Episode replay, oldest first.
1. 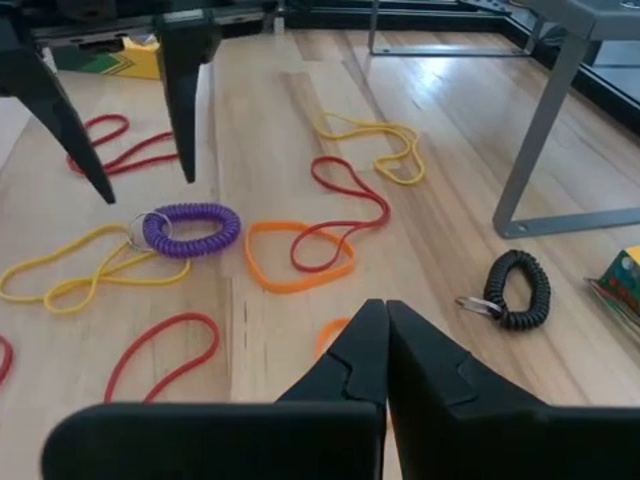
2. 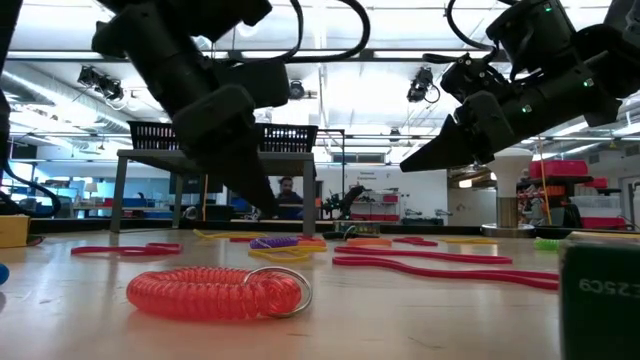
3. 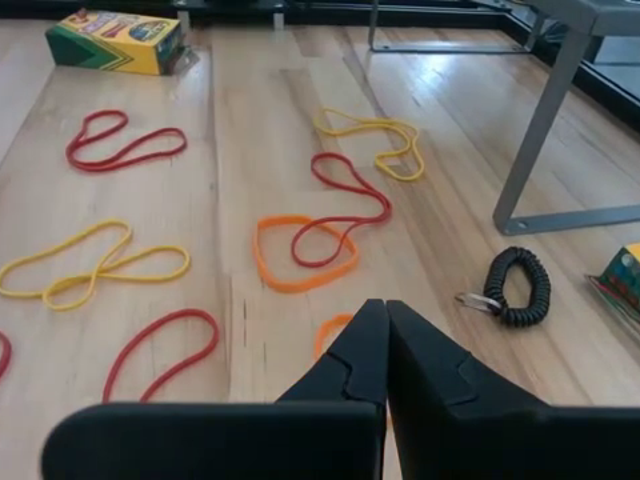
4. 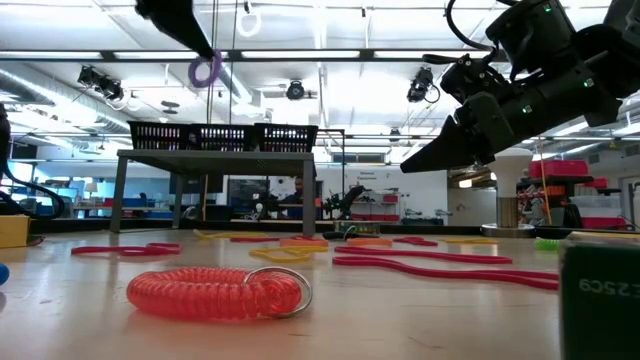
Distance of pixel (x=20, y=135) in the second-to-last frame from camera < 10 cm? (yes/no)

no

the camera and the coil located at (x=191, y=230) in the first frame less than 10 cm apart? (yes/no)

no

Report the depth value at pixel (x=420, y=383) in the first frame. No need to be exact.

7 cm

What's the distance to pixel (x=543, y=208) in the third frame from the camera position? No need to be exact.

30 cm

